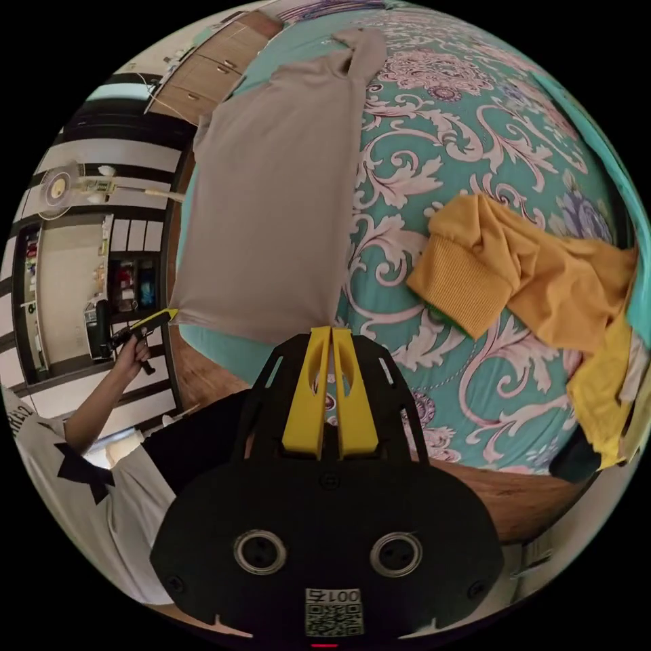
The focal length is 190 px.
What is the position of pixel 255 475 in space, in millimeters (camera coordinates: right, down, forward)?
(-21, 42, 45)

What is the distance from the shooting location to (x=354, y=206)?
0.15 meters

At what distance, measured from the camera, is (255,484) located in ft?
0.14

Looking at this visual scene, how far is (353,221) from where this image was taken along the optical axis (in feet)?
0.49

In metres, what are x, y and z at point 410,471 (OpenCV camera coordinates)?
(0.025, 0.042, 0.045)

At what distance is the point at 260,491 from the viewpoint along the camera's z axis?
4.1 cm

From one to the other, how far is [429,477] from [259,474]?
0.168 ft

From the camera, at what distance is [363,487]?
0.139 ft

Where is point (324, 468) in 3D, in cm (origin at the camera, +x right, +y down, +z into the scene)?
(-0.1, 4.0, 4.8)

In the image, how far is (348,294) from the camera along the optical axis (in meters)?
0.17

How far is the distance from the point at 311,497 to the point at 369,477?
0.057ft

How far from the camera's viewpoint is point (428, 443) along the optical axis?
162 mm

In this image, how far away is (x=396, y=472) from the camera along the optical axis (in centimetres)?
4.6

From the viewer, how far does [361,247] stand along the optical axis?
15.1 centimetres
